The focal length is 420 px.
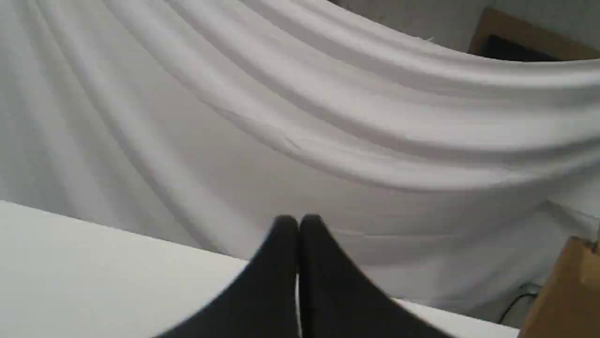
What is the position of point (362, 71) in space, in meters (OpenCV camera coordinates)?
(0.178, -0.194, 1.120)

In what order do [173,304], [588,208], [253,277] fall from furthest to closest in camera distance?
[588,208] → [173,304] → [253,277]

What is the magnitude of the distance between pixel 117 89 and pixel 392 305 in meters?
1.109

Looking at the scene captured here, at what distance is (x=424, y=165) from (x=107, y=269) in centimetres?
89.0

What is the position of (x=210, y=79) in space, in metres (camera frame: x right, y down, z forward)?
(-0.215, -0.165, 1.070)

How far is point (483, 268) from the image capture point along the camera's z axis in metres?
1.402

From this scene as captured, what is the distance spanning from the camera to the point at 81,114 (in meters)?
1.080

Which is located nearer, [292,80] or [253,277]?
[253,277]

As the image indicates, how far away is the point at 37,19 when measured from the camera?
1.016 m

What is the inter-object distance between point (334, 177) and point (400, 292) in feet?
1.663

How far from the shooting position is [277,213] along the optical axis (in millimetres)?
1202

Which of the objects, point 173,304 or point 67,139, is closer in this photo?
point 173,304

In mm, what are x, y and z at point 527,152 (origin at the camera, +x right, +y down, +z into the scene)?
(657, 24, 1204)

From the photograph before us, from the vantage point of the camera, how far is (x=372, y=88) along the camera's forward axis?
1.126 metres

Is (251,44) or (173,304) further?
(251,44)

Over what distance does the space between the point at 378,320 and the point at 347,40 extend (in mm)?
1062

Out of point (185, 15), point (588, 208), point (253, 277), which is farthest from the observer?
point (588, 208)

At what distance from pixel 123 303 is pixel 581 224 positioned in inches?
57.26

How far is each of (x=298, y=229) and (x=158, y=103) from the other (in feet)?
3.419

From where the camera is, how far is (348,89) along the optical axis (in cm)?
111.7

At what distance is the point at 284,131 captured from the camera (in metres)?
1.121

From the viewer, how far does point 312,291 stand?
82 millimetres

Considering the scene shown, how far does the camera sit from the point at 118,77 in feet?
3.484
